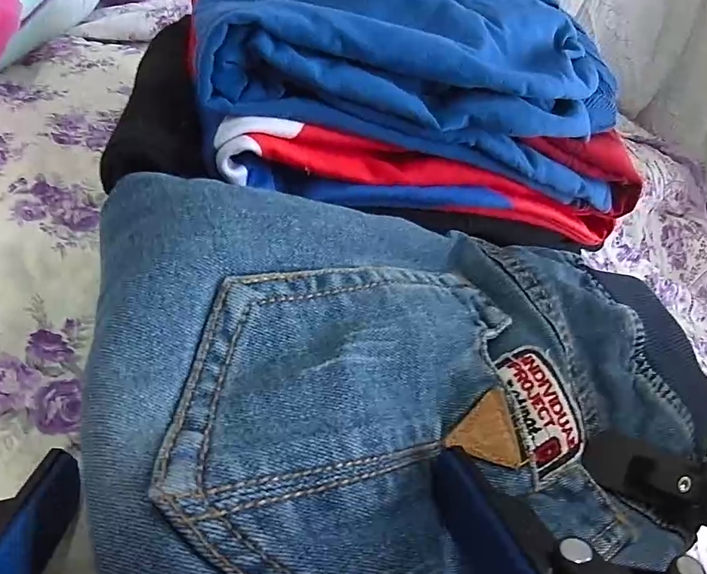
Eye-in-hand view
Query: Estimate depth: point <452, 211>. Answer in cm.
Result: Its depth is about 19.8 centimetres.
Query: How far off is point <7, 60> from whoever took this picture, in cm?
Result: That's 24.4 centimetres.
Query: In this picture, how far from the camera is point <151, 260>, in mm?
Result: It's roughly 105 millimetres from the lens.
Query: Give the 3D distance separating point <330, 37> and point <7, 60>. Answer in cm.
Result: That's roughly 27.5 centimetres.
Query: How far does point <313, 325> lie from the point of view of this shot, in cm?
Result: 11.2 centimetres.
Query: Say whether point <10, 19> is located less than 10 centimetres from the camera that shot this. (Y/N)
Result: N.
